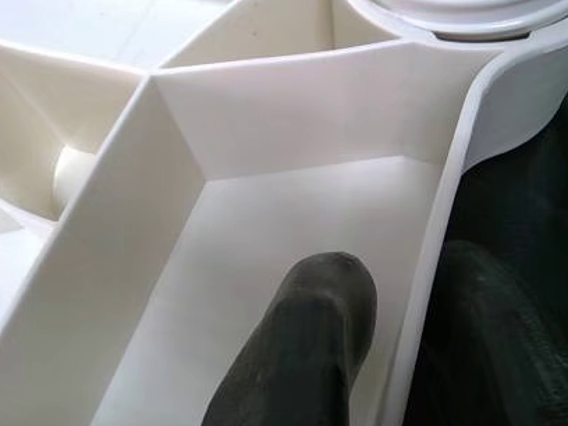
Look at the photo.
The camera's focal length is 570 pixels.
Query: Estimate depth: the spot at <517, 215>. Answer in cm. Leave out the unit.
Result: 11.5
Query: What's the range from the camera to the spot at <279, 164> in cm? Leave out the unit.
Result: 14.1
Query: What distance is the spot at <185, 195> from the camera at in cm? Leave out the unit.
Result: 14.1
Query: Okay, the spot at <330, 259> versus the spot at <272, 10>: which one's closer to the camera?
Result: spot at <330, 259>
Query: How far from the camera would you say the spot at <358, 17> is in cm? Leave out the unit.
Result: 11.0
Query: camera to the spot at <551, 212> distance pls
Answer in cm. Leave out the unit.
Result: 11.3
